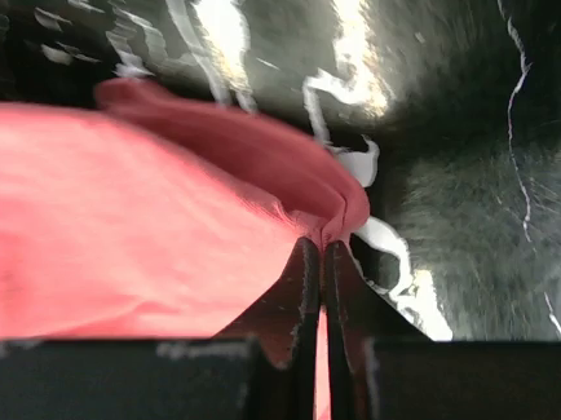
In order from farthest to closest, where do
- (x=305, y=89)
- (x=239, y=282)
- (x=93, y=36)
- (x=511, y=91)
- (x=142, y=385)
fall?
(x=239, y=282) → (x=93, y=36) → (x=305, y=89) → (x=511, y=91) → (x=142, y=385)

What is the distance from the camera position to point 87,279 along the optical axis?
0.765 ft

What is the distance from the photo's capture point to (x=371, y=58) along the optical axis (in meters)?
0.14

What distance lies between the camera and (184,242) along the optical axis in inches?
7.90

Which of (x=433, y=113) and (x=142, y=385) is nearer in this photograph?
(x=142, y=385)

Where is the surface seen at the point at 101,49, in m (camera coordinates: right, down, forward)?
(-0.064, -0.058, 0.185)

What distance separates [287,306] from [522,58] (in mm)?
86

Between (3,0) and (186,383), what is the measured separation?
20.7cm

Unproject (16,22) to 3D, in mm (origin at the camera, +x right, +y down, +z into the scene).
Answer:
(-100, -71, 197)

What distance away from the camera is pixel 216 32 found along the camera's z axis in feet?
0.52

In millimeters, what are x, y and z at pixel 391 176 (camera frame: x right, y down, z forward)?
(35, -11, 160)

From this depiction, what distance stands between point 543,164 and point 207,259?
0.13 meters

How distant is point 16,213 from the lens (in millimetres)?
217

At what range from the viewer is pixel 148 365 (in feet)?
0.12

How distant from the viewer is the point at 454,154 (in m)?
0.14

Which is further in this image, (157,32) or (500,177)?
(157,32)

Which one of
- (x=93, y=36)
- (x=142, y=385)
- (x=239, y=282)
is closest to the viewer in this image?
(x=142, y=385)

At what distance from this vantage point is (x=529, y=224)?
147mm

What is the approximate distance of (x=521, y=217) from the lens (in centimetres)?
14.7

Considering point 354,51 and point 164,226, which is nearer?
point 354,51

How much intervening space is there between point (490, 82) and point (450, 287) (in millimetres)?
77

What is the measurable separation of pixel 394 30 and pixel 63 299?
191mm

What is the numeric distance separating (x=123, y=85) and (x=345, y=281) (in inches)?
4.77
